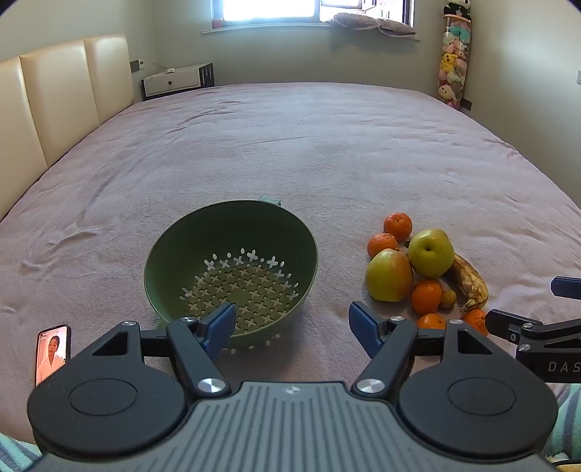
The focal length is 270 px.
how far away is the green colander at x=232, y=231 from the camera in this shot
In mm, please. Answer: Looks like 362 millimetres.
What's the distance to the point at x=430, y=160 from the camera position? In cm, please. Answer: 61.6 centimetres or so.
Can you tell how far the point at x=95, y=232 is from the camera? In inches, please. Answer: The point at x=95, y=232 sits about 16.9 inches away.
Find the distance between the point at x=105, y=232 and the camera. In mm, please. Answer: 428 millimetres.
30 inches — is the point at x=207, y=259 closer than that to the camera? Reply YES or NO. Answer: YES
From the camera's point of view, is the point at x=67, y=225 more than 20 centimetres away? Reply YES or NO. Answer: YES
